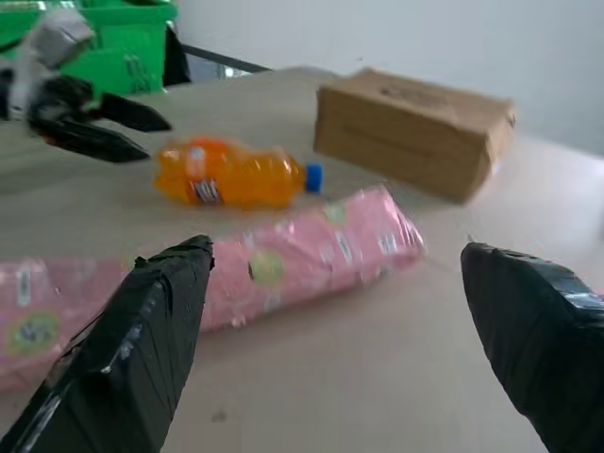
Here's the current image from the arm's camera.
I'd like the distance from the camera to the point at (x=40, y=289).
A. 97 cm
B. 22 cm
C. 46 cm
B. 22 cm
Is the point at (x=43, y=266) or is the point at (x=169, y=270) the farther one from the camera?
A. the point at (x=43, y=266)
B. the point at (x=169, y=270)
A. the point at (x=43, y=266)
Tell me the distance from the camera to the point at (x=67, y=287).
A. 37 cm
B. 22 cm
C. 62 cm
B. 22 cm
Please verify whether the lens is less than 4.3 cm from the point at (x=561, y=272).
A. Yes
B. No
B. No
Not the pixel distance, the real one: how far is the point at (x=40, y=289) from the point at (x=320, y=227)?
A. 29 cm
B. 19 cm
B. 19 cm
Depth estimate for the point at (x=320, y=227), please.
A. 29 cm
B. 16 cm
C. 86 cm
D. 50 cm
A. 29 cm
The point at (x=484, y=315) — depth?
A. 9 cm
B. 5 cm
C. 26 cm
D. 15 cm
A. 9 cm
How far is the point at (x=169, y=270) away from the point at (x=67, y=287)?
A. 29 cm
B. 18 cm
B. 18 cm
